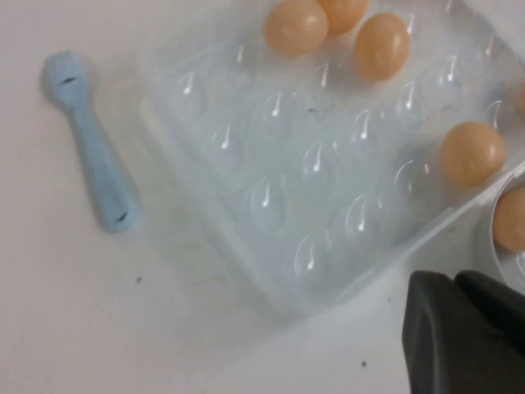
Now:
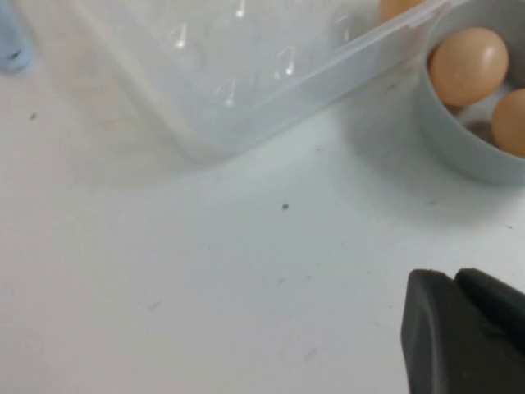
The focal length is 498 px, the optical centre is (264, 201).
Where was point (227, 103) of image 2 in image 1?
[308, 254]
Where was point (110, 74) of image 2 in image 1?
[204, 229]
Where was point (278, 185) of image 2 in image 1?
[359, 337]
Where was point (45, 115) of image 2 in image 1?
[153, 275]
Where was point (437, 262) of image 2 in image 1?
out of view
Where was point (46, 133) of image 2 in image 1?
[156, 293]
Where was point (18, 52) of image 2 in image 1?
[125, 213]
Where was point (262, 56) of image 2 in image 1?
[334, 204]
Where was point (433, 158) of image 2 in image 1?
hidden
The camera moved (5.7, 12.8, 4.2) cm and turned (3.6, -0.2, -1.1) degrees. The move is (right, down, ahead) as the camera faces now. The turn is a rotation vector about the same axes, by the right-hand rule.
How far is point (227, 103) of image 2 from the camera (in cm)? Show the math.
Same point in image 1: (308, 254)
Lens distortion: small
Corrected for the turn = (308, 254) rotated by (-3.6, 0.2, 1.1) degrees = (309, 287)
Disparity in y = 287 - 103 = 184 px
Pixels from centre = 287 - 201 = 86 px
Depth = (focal length * move down - pixels from centre * move ahead) / disparity = (498 * 12.8 - 86 * 4.2) / 184 = (6374.4 - 361.2) / 184 = 6013.2 / 184 = 32.7 cm
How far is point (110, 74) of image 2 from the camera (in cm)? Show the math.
Same point in image 1: (204, 229)
Lens distortion: small
Corrected for the turn = (204, 229) rotated by (-3.6, 0.2, 1.1) degrees = (205, 259)
Disparity in y = 259 - 74 = 185 px
Pixels from centre = 259 - 201 = 58 px
Depth = (focal length * move down - pixels from centre * move ahead) / disparity = (498 * 12.8 - 58 * 4.2) / 185 = (6374.4 - 243.6) / 185 = 6130.8 / 185 = 33.1 cm
